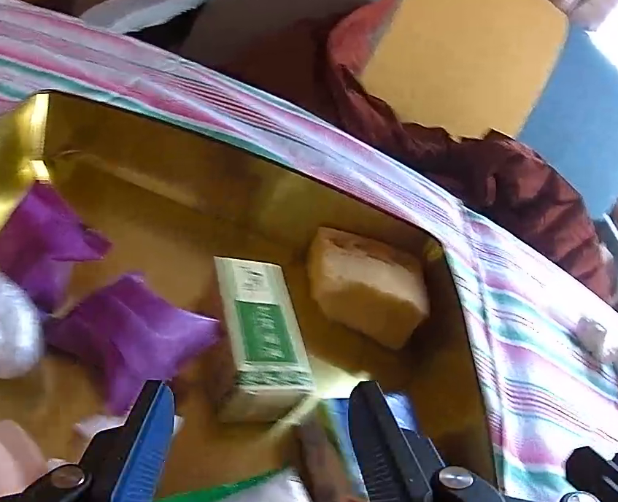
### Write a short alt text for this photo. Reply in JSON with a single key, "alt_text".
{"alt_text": "A gripper reaching over a gold-coloured tray of small items on a striped cloth"}

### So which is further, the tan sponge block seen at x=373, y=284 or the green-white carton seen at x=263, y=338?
the tan sponge block

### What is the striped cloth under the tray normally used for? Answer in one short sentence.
A cloth like this is normally used to cover and protect a table.

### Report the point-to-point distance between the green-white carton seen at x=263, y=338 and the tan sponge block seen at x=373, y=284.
approx. 8.4 centimeters

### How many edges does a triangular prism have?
Nine edges

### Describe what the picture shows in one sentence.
Two dark gripper fingers hang over a shiny gold tray holding purple wrapped items, a small green and white box, a tan block and other small things, set on a striped cloth.

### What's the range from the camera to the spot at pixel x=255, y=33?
approx. 88.7 centimeters

